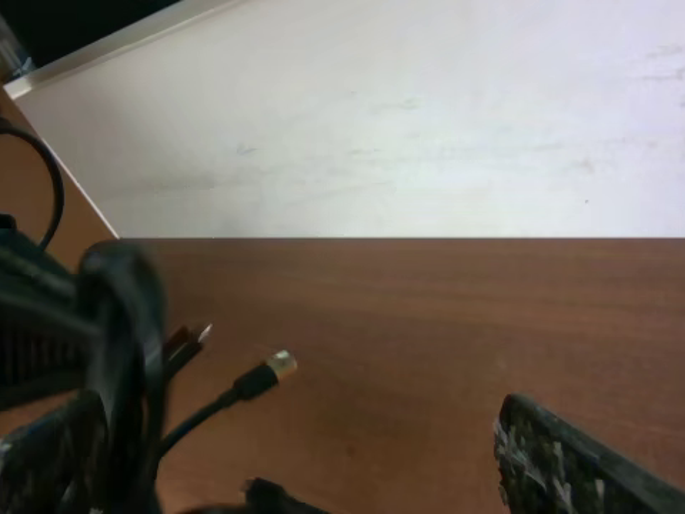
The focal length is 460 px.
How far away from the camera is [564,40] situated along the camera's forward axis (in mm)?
449

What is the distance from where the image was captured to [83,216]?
1.004 metres

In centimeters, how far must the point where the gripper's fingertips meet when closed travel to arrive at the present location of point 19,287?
13.4

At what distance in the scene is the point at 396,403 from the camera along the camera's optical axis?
0.476 meters

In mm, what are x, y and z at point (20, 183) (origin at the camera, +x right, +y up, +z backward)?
(-659, 151, -888)

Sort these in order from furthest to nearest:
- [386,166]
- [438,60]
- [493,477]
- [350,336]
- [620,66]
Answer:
[386,166]
[350,336]
[438,60]
[620,66]
[493,477]

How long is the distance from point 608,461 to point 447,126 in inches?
20.58

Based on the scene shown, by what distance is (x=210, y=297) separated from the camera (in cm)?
73.9

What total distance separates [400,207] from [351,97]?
167 millimetres

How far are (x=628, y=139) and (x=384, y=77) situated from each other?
26.0cm

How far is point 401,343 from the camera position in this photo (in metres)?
0.535

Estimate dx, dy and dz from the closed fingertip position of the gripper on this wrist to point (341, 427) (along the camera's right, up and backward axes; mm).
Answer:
(7, -138, -377)

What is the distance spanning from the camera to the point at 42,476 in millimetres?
71

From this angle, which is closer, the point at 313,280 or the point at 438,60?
the point at 438,60

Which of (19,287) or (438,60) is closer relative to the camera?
(19,287)

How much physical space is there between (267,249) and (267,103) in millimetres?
259

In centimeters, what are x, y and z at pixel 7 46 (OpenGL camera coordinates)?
(-69.7, 43.9, -89.7)

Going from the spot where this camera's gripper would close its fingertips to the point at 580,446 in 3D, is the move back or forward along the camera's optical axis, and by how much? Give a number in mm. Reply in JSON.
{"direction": "back", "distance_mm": 20}

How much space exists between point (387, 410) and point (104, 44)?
2.303 feet

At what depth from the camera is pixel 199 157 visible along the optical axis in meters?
0.766

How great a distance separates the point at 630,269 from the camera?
517 millimetres

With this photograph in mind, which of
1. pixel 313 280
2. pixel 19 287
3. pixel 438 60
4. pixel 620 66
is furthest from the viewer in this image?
pixel 313 280

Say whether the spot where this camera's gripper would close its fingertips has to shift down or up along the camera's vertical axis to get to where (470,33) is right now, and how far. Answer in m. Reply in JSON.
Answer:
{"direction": "up", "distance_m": 0.260}

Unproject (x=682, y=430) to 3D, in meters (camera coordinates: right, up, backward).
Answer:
(0.260, -0.133, -0.379)

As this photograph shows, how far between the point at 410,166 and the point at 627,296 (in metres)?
0.279

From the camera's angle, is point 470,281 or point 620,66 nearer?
point 620,66

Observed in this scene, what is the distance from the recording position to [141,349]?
0.407 ft
